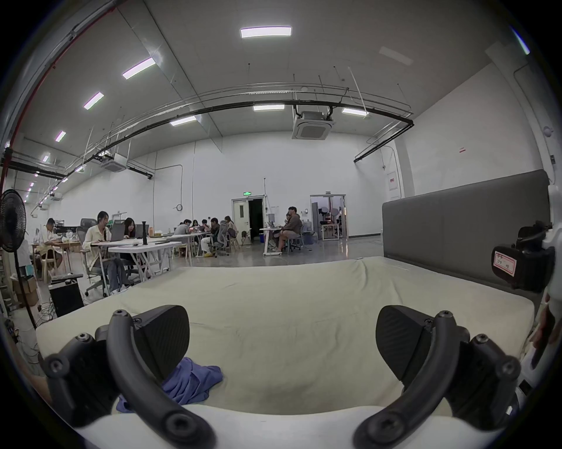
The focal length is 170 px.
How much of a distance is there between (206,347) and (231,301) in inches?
13.54

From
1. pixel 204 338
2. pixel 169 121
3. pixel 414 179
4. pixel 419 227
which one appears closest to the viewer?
pixel 204 338

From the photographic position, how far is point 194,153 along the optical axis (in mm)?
7079

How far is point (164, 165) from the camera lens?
274.96 inches

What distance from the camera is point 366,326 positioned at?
44.3cm

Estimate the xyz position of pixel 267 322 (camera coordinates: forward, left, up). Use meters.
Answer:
(0.547, 0.051, -0.359)

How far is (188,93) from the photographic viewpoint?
3688 mm

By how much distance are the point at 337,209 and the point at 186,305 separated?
7.602 m

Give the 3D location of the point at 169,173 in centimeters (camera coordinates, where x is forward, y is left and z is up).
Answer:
(699.4, 571.4, 264.3)

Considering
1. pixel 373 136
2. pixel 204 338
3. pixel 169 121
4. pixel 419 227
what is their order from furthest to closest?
pixel 373 136, pixel 169 121, pixel 419 227, pixel 204 338

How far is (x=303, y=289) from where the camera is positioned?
858mm

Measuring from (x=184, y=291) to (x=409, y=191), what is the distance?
28.280 ft

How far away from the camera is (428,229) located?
82.3 cm

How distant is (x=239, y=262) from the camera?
12.492 ft

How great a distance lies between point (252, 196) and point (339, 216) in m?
4.100

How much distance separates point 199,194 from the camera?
7.064m

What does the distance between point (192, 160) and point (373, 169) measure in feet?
29.599

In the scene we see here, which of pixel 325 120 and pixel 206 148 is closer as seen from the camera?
pixel 325 120

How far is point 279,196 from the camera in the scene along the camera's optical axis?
23.803ft

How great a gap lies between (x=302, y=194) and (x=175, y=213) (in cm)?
607.7

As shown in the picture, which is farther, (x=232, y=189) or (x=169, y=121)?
(x=232, y=189)

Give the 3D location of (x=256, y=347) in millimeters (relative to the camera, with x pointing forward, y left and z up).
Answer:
(401, 72, -361)

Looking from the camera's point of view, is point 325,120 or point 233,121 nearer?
point 325,120
